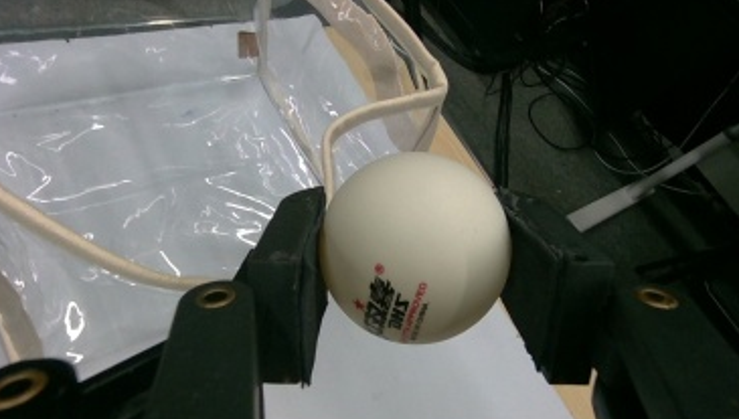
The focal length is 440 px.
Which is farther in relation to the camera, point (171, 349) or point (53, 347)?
point (53, 347)

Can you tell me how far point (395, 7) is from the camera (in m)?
1.54

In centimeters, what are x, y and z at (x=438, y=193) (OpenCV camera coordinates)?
(1.3, -0.3, 8.1)

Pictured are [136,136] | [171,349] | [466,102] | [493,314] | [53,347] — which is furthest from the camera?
[466,102]

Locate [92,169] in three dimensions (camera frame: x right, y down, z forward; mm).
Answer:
(-210, -31, 334)

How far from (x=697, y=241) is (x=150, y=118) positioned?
5.907 feet

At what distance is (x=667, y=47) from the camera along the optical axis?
4.078 feet

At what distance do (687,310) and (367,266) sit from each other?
4.9 centimetres

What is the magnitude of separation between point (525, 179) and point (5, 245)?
1.36m

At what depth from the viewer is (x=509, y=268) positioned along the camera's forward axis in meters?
0.09

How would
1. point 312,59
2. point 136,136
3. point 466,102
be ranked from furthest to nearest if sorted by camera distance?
point 466,102, point 312,59, point 136,136

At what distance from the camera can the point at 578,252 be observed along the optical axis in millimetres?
71

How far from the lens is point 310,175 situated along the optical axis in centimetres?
39.7

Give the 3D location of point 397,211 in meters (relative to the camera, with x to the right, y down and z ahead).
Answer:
(0.005, 0.000, 0.079)

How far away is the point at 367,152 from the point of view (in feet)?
1.41

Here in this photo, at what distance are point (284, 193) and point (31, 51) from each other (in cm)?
23.6

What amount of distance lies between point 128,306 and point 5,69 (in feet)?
0.72

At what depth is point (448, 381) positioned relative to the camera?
347 millimetres

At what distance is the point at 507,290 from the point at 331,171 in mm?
86

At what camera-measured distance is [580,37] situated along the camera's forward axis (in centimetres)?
173.8

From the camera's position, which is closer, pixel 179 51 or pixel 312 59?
pixel 179 51

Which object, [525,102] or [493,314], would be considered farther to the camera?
[525,102]

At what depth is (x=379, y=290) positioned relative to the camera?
0.08 m
